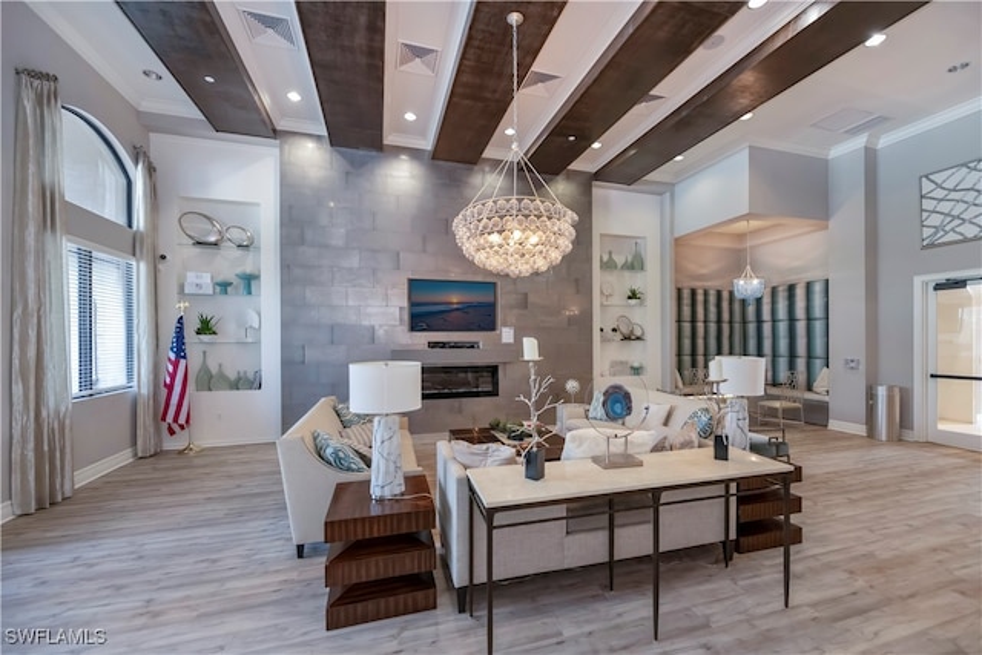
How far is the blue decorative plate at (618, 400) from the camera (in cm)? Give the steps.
Edge pixels: (616, 383), (616, 421)
True size ≈ 22.9 cm
Apparent size = 421 - 383 = 38 px
Focal length ≈ 400 px
Distance = focal length · true size / apparent size = 400 · 22.9 / 38 = 241.1 cm
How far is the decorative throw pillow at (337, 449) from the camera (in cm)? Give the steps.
Edge pixels: (313, 443), (368, 466)
True size ≈ 41.6 cm
Apparent size = √((368 - 313)² + (466 - 443)²) = 60 px
Distance = focal length · true size / apparent size = 400 · 41.6 / 60 = 277.3 cm
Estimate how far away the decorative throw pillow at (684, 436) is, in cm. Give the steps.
Edge pixels: (668, 438), (700, 438)
True size ≈ 22.8 cm
Apparent size = 700 - 668 = 32 px
Distance = focal length · true size / apparent size = 400 · 22.8 / 32 = 285.0 cm
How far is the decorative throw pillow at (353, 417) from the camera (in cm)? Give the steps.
Edge pixels: (337, 415), (369, 415)
True size ≈ 34.4 cm
Apparent size = 369 - 337 = 32 px
Distance = focal length · true size / apparent size = 400 · 34.4 / 32 = 430.0 cm
